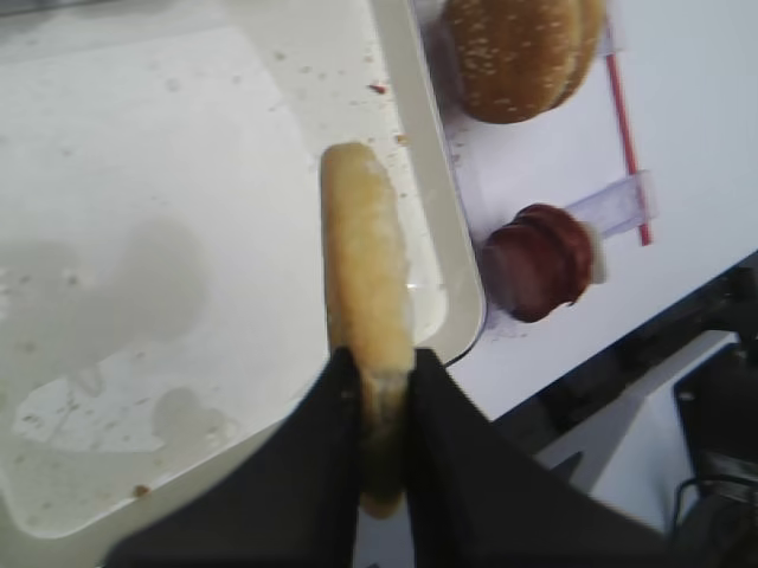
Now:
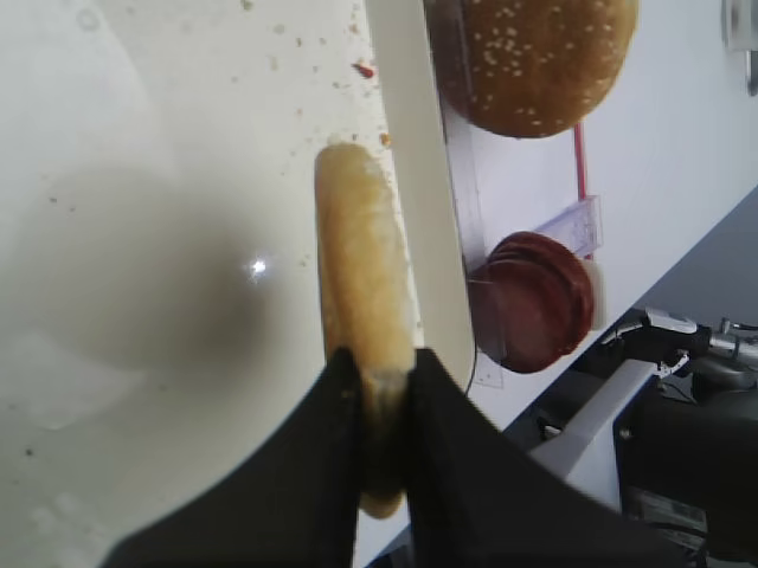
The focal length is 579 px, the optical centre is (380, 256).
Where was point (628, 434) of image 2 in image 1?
[690, 397]
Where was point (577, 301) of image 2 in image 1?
[570, 256]
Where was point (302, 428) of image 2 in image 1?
on the gripper
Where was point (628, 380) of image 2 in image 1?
[700, 348]
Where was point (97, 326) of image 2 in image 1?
[187, 270]
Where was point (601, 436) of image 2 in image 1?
[659, 396]
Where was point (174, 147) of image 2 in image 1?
[232, 155]
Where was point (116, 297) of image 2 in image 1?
[198, 253]
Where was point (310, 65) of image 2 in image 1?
[332, 90]
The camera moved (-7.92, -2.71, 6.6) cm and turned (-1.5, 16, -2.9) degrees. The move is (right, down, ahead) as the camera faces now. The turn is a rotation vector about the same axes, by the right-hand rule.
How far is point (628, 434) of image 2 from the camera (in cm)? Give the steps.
Same point in image 1: (690, 397)
Lens distortion: small
Without the rotation = (690, 397) rotated by (1.5, -16, 2.9) degrees = (498, 378)
Disparity in x = 498 − 628 = -130 px
Pixels from centre = 498 − 380 = 118 px
Depth = (focal length × move right − pixels from centre × move ahead) / disparity = (579 × (-7.92) − 118 × 6.6) / (-130) = (-4585.68 − 778.8) / (-130) = -5364.48 / (-130) = 41.3 cm
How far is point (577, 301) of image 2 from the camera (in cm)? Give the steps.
Same point in image 1: (570, 256)
Lens distortion: small
Without the rotation = (570, 256) rotated by (1.5, -16, 2.9) degrees = (402, 246)
Disparity in x = 402 − 577 = -175 px
Pixels from centre = 402 − 380 = 22 px
Depth = (focal length × move right − pixels from centre × move ahead) / disparity = (579 × (-7.92) − 22 × 6.6) / (-175) = (-4585.68 − 145.2) / (-175) = -4730.88 / (-175) = 27.0 cm
